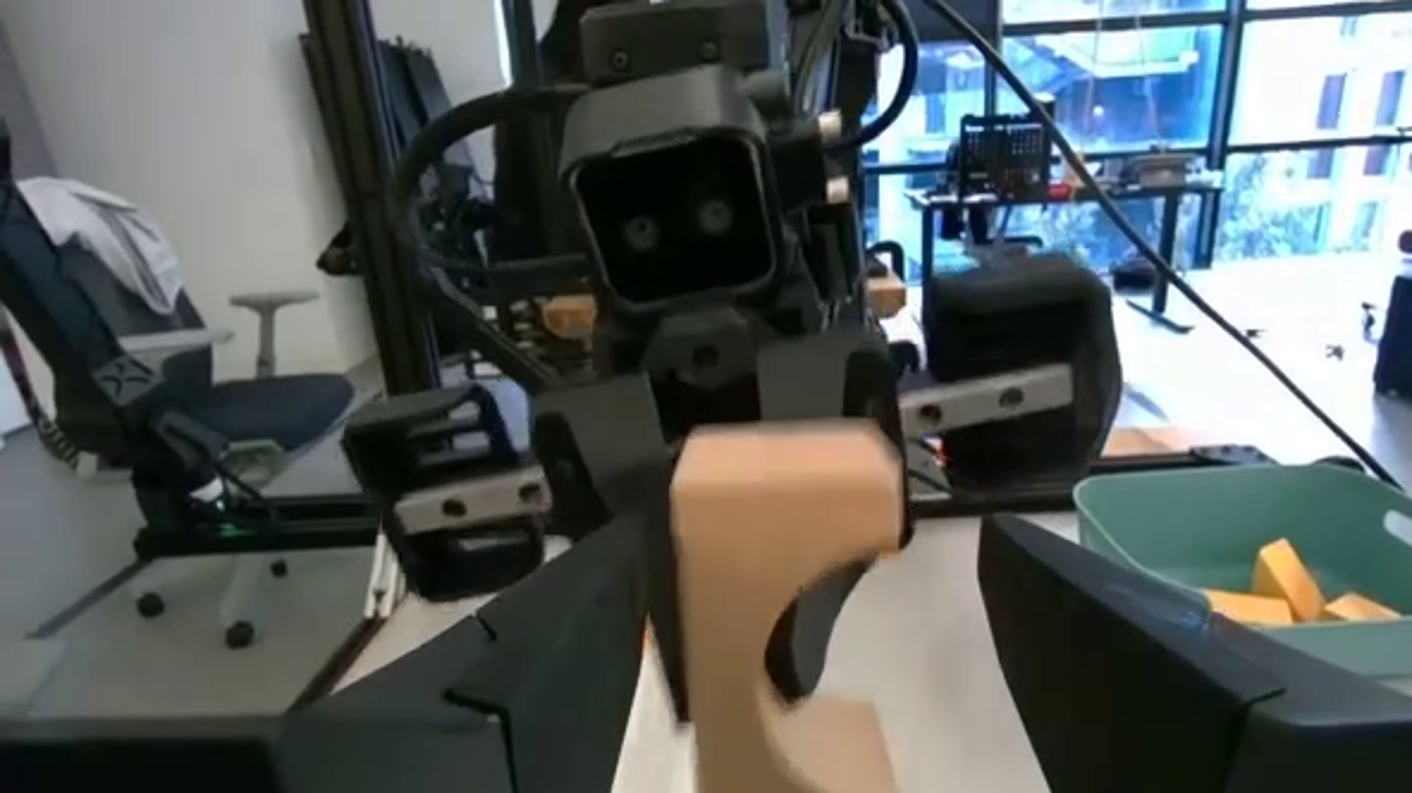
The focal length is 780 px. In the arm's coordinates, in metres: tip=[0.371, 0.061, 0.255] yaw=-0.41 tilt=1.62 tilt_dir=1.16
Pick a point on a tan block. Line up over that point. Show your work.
Tan block: pixel (777, 550)
Spot straight below the gripper: (833, 554)
Gap right in the image ≈ -0.008 m
Gap up in the image ≈ 0.000 m
Image right, in the arm's axes = (cos(yaw), sin(yaw)) = (cos(-0.41), sin(-0.41)) = (0.917, -0.399)
Image up, in the arm's axes = (-sin(yaw), cos(yaw)) = (0.399, 0.917)
Move = gap right × image right + gap up × image up = -0.008 × (0.917, -0.399) + 0.000 × (0.399, 0.917) = (-0.007, 0.003) m
New position = tip + move = (0.371, 0.061) + (-0.007, 0.003) = (0.364, 0.064) m
Distance to move = √((-0.007)² + 0.003²) = 0.008 m
Lined up before moving (within 0.02 m)? 0.008 < 0.02, so yes
